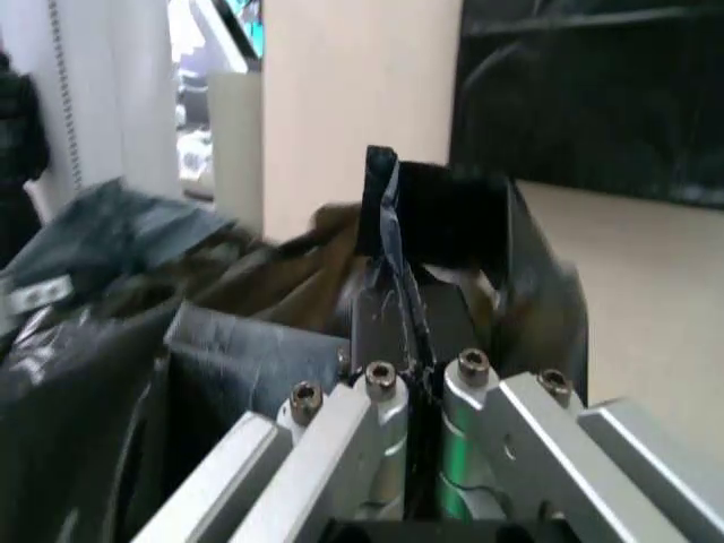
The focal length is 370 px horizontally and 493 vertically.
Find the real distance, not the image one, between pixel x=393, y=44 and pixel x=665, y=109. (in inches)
approx. 12.6 inches

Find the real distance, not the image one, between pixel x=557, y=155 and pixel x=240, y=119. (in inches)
approx. 34.1 inches

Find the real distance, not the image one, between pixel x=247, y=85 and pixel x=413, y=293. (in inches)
approx. 39.5 inches

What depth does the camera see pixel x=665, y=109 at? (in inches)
approx. 12.6 inches

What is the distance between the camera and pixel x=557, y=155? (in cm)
approx. 37.7 centimeters

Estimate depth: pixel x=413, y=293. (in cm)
approx. 12.2 centimeters

